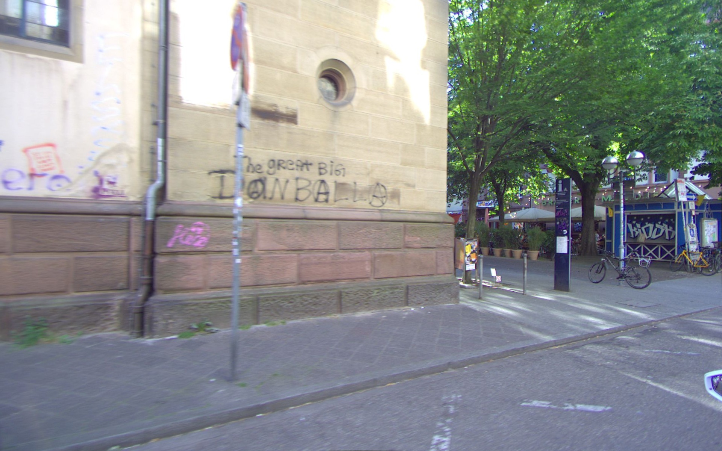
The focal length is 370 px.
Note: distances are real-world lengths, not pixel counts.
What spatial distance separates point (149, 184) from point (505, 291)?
7.62m

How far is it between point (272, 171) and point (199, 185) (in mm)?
1069

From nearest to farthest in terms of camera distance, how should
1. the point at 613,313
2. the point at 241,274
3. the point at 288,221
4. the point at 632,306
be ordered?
the point at 241,274 < the point at 288,221 < the point at 613,313 < the point at 632,306

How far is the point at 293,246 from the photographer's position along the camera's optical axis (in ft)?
18.8

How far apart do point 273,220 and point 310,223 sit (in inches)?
23.1

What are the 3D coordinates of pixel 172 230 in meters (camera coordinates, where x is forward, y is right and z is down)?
(4.93, -2.55, 0.02)

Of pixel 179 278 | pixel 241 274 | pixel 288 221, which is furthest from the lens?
pixel 288 221

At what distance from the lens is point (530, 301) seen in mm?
7625

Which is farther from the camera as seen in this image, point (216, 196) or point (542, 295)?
point (542, 295)

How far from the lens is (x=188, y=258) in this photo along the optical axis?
5.03 metres

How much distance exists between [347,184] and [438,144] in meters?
2.24

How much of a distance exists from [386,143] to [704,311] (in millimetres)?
7129

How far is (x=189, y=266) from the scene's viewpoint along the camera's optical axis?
5.01 meters

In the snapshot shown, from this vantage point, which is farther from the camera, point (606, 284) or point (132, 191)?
point (606, 284)

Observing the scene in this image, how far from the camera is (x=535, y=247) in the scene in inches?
859

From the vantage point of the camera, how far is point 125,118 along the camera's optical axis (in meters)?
5.14

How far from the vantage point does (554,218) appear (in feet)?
31.8

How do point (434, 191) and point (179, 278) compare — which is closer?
point (179, 278)

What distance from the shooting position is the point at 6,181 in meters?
4.57

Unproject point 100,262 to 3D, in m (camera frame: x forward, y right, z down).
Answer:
(4.93, -3.51, 0.44)

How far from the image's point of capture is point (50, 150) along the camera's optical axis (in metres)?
4.76

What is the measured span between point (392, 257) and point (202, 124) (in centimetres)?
373

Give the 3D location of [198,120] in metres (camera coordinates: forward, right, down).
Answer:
(5.16, -2.30, -1.45)
